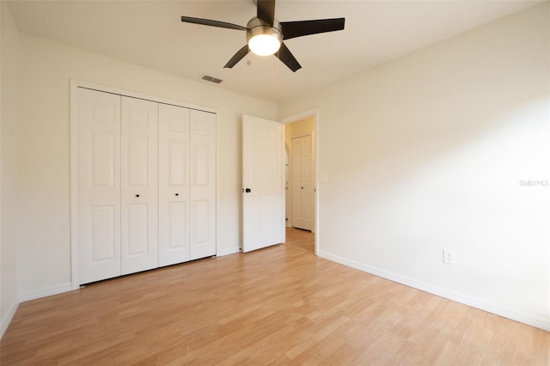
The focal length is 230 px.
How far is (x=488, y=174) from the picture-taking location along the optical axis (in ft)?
6.72

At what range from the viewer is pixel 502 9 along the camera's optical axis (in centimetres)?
188

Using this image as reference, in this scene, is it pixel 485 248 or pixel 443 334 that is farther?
pixel 485 248

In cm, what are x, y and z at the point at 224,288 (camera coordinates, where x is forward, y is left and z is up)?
(247, 54, -113)

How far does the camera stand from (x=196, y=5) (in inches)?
73.7

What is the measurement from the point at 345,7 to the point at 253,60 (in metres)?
1.14

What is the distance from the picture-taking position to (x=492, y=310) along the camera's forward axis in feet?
6.63

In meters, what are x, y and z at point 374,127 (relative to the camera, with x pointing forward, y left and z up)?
(2.86, -1.23, 0.69)

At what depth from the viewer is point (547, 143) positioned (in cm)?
179

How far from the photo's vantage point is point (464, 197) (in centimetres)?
218

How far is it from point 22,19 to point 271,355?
341 cm

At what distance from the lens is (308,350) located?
156 centimetres

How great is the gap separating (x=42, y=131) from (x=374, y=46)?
3487 millimetres

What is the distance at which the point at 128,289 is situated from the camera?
246cm

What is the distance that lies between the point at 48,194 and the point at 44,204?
0.11 metres

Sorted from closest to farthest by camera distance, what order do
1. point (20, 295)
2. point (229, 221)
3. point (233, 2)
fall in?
point (233, 2)
point (20, 295)
point (229, 221)

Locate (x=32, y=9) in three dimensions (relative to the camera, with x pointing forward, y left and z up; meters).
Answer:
(1.90, 2.01, 1.43)

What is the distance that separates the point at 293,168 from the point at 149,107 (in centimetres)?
351

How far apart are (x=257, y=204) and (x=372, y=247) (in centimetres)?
184

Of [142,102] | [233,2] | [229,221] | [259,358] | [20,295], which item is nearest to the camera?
[259,358]

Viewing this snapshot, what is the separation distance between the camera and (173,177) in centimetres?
309

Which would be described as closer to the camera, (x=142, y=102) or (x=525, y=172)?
(x=525, y=172)
